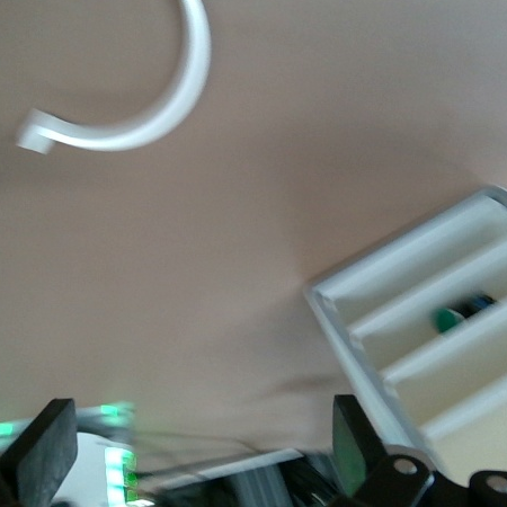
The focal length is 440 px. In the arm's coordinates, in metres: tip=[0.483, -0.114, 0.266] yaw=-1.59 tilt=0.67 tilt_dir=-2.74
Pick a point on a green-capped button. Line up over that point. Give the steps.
Green-capped button: pixel (448, 321)
Where the gripper would land: (120, 124)
Offset right in the picture ≈ 0.329 m
Offset up in the picture ≈ -0.256 m
Picture right, in the arm's axes = (cos(yaw), sin(yaw)) = (cos(-1.59), sin(-1.59)) = (-0.019, -1.000)
Picture up, in the arm's axes = (-sin(yaw), cos(yaw)) = (1.000, -0.019)
Move = offset right × picture right + offset up × picture up = 0.329 × (-0.019, -1.000) + (-0.256) × (1.000, -0.019) = (-0.262, -0.324) m
Target = tip + move = (0.483, -0.114) + (-0.262, -0.324) = (0.221, -0.438) m
Length of the move = √((-0.262)² + (-0.324)²) = 0.417 m
Already lined up (within 0.02 m)? 0.417 ≥ 0.02, so no
